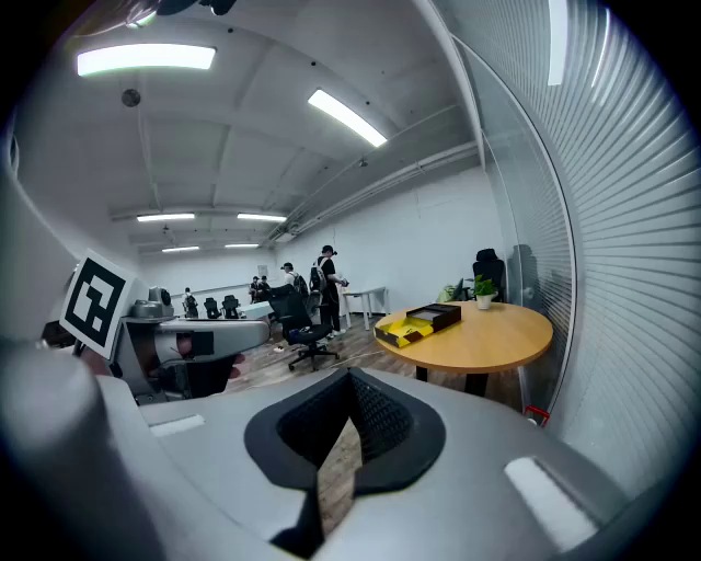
Measured from the camera, is the surface at (272,163) farther than the surface at (284,249)? Write 1 for yes and 0 for no.
Answer:
0
farther from camera: the surface at (466,244) or the surface at (358,164)?
Answer:
The surface at (358,164)
I'd like to know which is nearer the camera: the box at pixel (420,322) or the surface at (338,365).
Answer:
The box at pixel (420,322)
the surface at (449,379) further than 6.8 ft from cam
Write 1 for yes and 0 for no.
Answer:
0
Tell me the distance from the camera to the surface at (412,214). I need it in feet.
Answer:
10.0 ft
